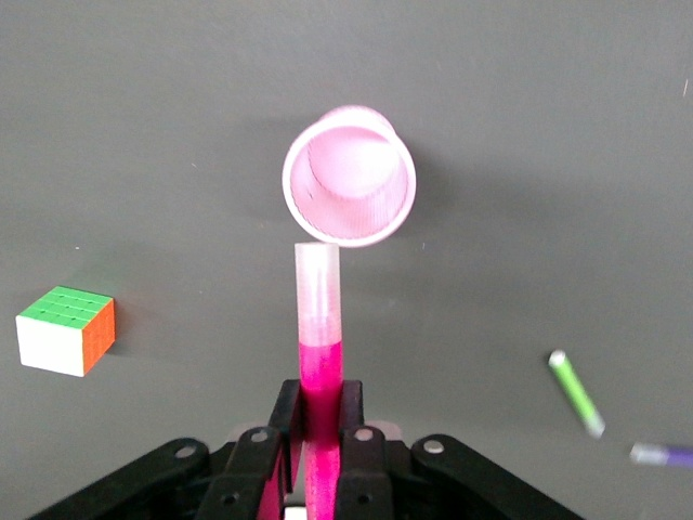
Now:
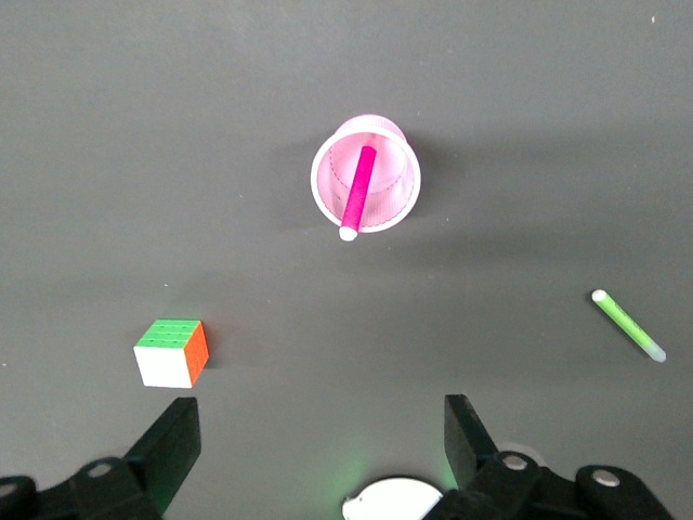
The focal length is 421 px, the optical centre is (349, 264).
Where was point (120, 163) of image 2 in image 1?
[46, 85]
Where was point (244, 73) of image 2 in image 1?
[230, 18]
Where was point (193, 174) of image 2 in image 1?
[139, 124]
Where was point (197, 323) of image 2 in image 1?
[108, 300]
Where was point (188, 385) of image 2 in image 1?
[80, 372]
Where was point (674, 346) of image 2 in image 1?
[614, 422]
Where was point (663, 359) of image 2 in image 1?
[599, 433]
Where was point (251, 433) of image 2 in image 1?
[148, 435]
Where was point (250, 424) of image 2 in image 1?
[149, 424]
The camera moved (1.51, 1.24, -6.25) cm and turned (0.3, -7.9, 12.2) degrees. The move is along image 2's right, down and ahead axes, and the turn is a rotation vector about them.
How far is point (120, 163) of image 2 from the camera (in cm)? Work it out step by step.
Same point in image 1: (46, 85)
Lens distortion: small
With the camera's turn undone = (46, 85) rotated by (-0.3, 7.9, -12.2) degrees = (100, 159)
Parallax in x = 100 - 120 = -20 px
Pixels from centre = 100 - 349 = -249 px
Depth = (focal length * move right - pixels from centre * move ahead) / parallax = (421 * 1.51 - (-249) * (-6.25)) / (-20) = (635.71 - 1556.25) / (-20) = -920.54 / (-20) = 46.0 cm
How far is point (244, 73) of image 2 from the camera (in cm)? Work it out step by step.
Same point in image 1: (230, 18)
Lens distortion: small
With the camera's turn undone = (230, 18) rotated by (-0.3, 7.9, -12.2) degrees = (244, 53)
Parallax in y = 53 - 73 = -20 px
Pixels from centre = 53 - 264 = -211 px
Depth = (focal length * move down - pixels from centre * move ahead) / parallax = (421 * 1.24 - (-211) * (-6.25)) / (-20) = (522.04 - 1318.75) / (-20) = -796.71 / (-20) = 39.8 cm
